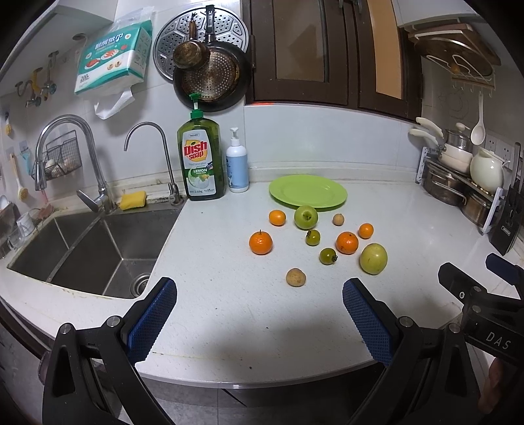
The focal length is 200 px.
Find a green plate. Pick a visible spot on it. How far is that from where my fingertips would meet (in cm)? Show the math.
Where the fingertips would meet: pixel (259, 274), depth ≈ 13.1 cm
Green plate: pixel (301, 189), depth ≈ 58.3 cm
Ahead = object depth - fingertip depth = 58.3 - 13.1 = 45.2 cm
Right of the fingertips ≈ 12.4 cm
Down from the fingertips ≈ -13.2 cm
Straight-line distance = √(ahead² + right² + down²) = √(45.2² + 12.4² + (-13.2)²) = 48.7 cm
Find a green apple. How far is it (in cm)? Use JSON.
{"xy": [373, 257], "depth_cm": 28.3}
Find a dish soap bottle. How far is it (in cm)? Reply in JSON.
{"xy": [199, 136], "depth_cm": 45.2}
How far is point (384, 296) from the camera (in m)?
0.26
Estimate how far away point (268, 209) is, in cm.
49.8
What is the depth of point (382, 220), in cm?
43.8
